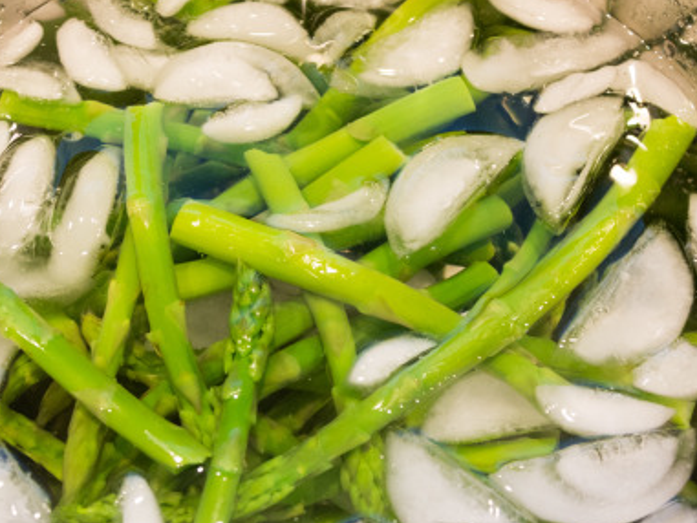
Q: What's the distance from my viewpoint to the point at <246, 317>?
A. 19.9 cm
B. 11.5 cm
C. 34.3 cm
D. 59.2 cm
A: C.
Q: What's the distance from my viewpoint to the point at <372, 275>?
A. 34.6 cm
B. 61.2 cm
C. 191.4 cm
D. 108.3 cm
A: A.
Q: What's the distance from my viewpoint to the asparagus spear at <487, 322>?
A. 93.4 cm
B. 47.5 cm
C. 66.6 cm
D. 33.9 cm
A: D.
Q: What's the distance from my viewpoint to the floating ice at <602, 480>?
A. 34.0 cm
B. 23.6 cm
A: A.
